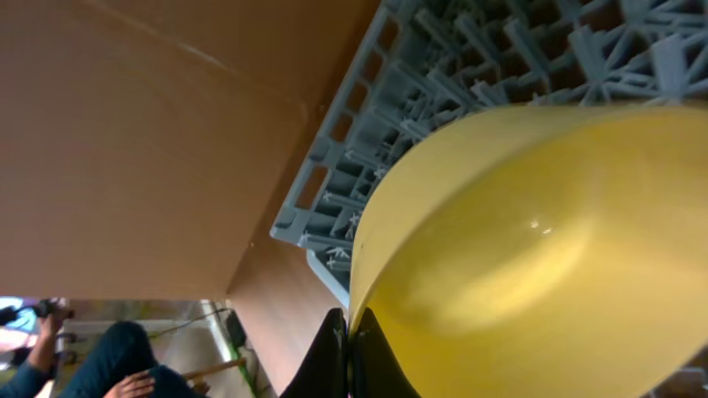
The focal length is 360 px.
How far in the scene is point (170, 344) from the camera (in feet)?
6.89

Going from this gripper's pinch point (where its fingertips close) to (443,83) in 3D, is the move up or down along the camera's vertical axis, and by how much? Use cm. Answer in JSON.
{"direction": "up", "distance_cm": 15.2}

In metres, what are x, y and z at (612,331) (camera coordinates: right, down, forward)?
(0.099, 0.051, 0.137)

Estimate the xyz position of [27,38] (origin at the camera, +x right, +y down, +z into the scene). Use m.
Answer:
(-0.354, -0.174, 0.385)

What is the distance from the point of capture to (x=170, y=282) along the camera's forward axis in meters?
0.63

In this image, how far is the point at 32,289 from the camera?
1.652 feet

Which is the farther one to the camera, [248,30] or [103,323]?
[103,323]

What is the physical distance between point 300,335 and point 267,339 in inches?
3.41

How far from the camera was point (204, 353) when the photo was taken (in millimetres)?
2153

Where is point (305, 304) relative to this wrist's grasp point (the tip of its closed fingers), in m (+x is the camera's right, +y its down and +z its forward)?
(-0.071, 0.122, 0.436)

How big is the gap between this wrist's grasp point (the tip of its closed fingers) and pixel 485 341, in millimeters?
83

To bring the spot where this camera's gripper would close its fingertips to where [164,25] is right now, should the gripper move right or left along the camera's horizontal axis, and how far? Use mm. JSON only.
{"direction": "left", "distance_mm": 238}

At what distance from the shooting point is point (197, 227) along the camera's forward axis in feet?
1.99

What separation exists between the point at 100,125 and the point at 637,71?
0.58m

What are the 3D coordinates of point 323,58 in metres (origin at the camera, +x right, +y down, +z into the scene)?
(-0.051, -0.232, 0.586)

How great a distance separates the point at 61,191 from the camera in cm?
46.9

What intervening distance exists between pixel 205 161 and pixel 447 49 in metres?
0.39

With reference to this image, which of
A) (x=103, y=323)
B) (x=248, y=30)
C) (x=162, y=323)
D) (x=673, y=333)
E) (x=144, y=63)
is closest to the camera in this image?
(x=673, y=333)

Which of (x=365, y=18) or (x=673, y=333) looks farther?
(x=365, y=18)

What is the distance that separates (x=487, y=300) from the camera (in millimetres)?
155

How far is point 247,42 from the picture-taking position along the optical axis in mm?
510

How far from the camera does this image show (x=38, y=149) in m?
0.43

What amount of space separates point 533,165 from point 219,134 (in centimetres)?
51.0

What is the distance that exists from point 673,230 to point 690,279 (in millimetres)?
18

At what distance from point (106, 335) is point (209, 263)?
1.10 meters

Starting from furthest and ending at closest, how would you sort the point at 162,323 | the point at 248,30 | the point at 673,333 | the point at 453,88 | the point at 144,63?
the point at 162,323 > the point at 248,30 > the point at 144,63 > the point at 453,88 > the point at 673,333
